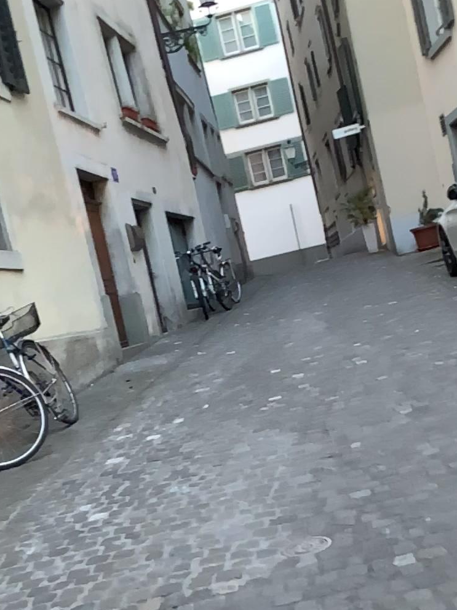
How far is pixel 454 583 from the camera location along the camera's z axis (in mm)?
2918

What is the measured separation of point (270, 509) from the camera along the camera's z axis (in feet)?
13.2

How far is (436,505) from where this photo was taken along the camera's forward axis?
362 centimetres

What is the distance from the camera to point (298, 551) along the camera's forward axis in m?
3.50

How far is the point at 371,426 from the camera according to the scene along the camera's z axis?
4924 millimetres

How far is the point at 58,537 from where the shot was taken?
4293 mm

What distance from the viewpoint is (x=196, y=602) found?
326 cm

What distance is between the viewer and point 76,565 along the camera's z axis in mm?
3892
